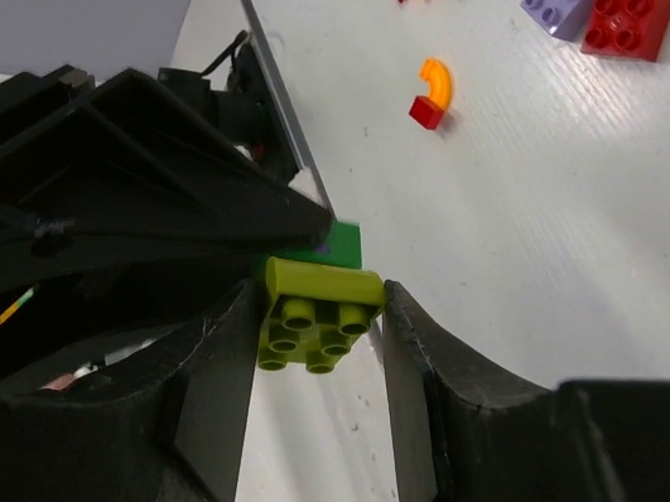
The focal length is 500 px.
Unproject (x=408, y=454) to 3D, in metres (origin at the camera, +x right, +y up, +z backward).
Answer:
(0.013, -0.035, -0.086)

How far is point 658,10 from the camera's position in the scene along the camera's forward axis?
0.747 ft

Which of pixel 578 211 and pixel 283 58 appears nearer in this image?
pixel 578 211

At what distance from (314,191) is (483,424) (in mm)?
469

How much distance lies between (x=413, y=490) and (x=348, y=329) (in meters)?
0.066

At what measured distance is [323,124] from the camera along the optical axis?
490 mm

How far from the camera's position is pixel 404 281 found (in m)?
0.413

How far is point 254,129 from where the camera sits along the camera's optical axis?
1.839 ft

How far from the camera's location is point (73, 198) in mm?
132

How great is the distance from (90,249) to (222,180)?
45mm

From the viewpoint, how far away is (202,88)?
503 millimetres

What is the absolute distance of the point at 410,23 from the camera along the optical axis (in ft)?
1.246

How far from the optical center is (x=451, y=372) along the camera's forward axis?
8.0cm

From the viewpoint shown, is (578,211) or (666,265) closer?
(666,265)

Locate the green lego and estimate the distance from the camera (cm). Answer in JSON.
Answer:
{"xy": [343, 245], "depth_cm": 16.2}

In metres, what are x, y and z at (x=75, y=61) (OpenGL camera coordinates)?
(-0.420, 0.306, -0.784)

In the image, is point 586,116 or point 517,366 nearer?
point 586,116

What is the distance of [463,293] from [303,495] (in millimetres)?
378
